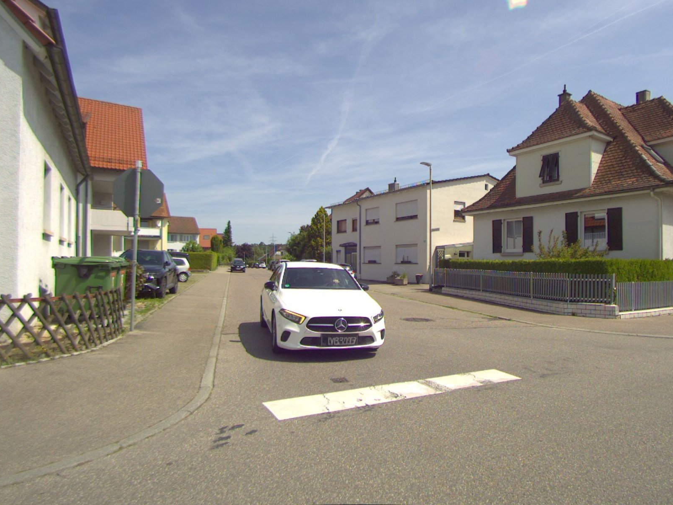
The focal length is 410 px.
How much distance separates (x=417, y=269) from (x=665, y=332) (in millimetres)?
18904

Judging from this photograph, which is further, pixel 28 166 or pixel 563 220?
pixel 563 220

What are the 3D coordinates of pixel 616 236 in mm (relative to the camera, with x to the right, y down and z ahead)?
(11363, -617, 16130)

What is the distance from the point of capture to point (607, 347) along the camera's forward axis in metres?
7.09

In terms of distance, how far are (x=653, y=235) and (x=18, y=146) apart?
62.0 feet

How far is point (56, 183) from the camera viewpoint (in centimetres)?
1179

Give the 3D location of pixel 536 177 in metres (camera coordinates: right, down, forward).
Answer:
(9.62, -3.46, 19.35)

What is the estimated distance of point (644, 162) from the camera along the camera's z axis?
1570cm

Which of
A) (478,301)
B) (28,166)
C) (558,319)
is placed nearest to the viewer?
(28,166)

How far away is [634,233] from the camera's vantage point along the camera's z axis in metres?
15.6

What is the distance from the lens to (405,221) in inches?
1127

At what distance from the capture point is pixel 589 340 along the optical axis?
7775 millimetres

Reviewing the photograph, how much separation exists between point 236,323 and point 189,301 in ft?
16.2

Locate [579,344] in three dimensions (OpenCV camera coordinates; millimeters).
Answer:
(4407, 1601, 7220)

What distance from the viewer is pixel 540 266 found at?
13924mm

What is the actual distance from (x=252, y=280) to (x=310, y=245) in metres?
22.1

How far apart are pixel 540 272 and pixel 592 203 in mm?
6002

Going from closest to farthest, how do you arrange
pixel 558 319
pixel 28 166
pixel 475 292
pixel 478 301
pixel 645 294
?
pixel 28 166 → pixel 558 319 → pixel 645 294 → pixel 478 301 → pixel 475 292

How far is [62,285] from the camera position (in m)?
8.50

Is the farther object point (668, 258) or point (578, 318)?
point (668, 258)

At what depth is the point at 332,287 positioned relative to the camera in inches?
282

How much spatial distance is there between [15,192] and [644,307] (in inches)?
625
